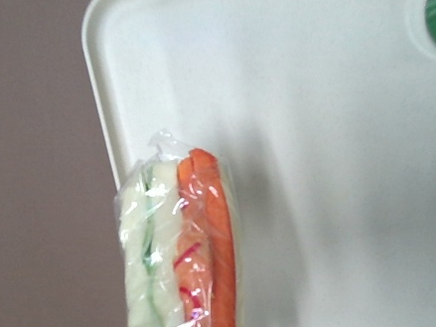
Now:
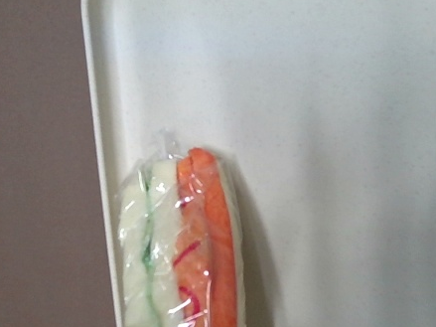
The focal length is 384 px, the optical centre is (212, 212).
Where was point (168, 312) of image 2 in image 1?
moved
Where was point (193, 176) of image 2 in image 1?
moved
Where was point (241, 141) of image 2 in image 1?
[205, 123]
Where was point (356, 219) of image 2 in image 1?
[289, 164]
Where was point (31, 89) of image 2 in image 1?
[48, 107]
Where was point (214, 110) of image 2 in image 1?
[183, 105]
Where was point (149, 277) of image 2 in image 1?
moved
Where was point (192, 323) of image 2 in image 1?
moved
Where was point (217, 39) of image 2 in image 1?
[178, 55]
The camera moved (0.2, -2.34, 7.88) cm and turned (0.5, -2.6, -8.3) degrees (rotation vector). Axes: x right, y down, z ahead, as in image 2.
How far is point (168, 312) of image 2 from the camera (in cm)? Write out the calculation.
Match in image 1: it moved, so can't triangulate
Estimated depth ≈ 13.3 cm
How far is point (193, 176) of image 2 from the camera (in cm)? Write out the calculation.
Match in image 1: it moved, so can't triangulate
Estimated depth ≈ 15.7 cm
